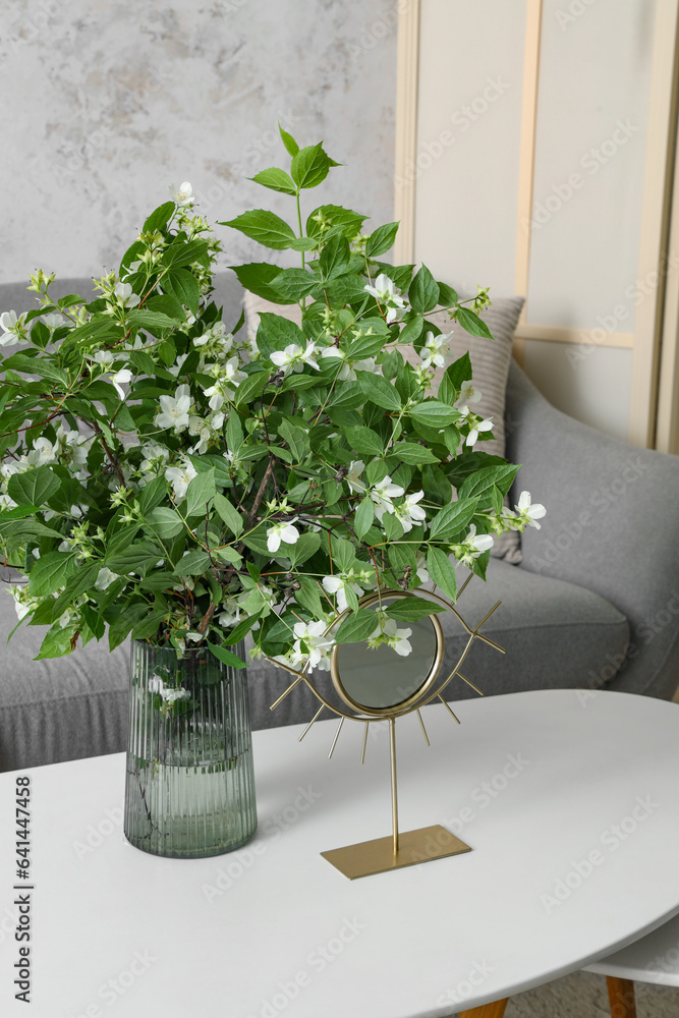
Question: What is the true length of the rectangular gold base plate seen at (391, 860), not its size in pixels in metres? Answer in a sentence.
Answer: In the real world, the longest dimension of the rectangular gold base plate seen at (391, 860) is about 0.14 m.

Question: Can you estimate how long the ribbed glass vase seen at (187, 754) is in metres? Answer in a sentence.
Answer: At full length, the ribbed glass vase seen at (187, 754) measures close to 0.20 m.

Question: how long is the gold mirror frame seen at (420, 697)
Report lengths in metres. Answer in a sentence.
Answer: The real-world length of the gold mirror frame seen at (420, 697) comes to approximately 0.28 m.

